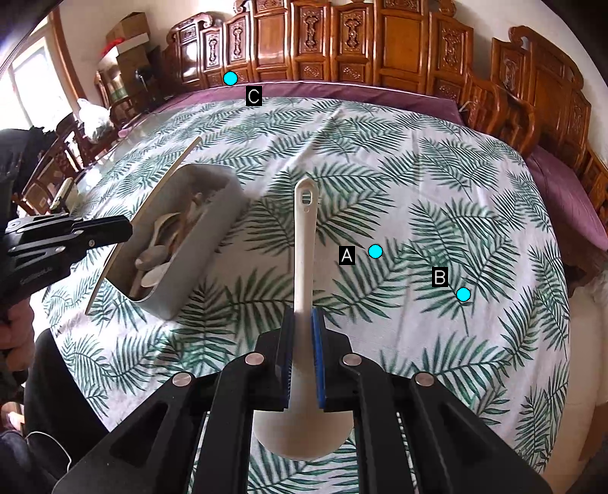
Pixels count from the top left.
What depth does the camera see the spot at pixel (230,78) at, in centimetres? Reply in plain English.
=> The depth is 113.7 centimetres.
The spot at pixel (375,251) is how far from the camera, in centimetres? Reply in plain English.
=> About 25.6 centimetres.
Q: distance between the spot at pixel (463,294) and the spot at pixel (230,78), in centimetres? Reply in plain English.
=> Around 164.6 centimetres.
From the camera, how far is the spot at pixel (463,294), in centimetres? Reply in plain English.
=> Depth: 21.4 centimetres.
